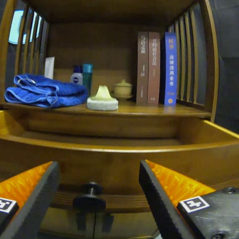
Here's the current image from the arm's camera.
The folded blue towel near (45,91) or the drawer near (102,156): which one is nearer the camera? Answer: the drawer
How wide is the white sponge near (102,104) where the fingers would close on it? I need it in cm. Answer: around 6.4 centimetres
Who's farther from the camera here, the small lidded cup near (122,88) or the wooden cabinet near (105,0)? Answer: the small lidded cup
